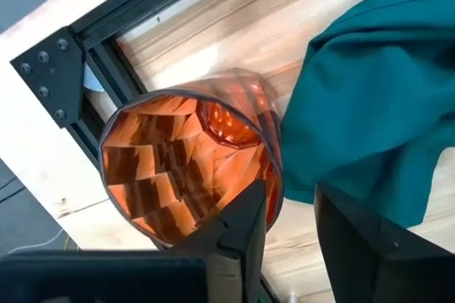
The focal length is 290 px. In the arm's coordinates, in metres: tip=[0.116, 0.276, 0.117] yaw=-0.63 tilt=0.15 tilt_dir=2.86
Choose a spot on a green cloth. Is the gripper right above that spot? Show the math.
Green cloth: pixel (439, 48)
Where the gripper would land: (303, 122)
Gap right in the picture ~ 0.079 m
Gap up in the picture ~ 0.045 m
Picture right, in the arm's axes = (cos(yaw), sin(yaw)) = (cos(-0.63), sin(-0.63)) = (0.808, -0.589)
Picture up, in the arm's axes = (-sin(yaw), cos(yaw)) = (0.589, 0.808)
Move = gap right * picture right + gap up * picture up = 0.079 * (0.808, -0.589) + 0.045 * (0.589, 0.808) = (0.090, -0.010) m
Goal = tip + move = (0.116, 0.276) + (0.090, -0.010) = (0.206, 0.266) m
Distance to move = sqrt(0.090**2 + (-0.010)**2) = 0.091 m
Lined up (within 0.02 m)? 0.091 >= 0.02, so no
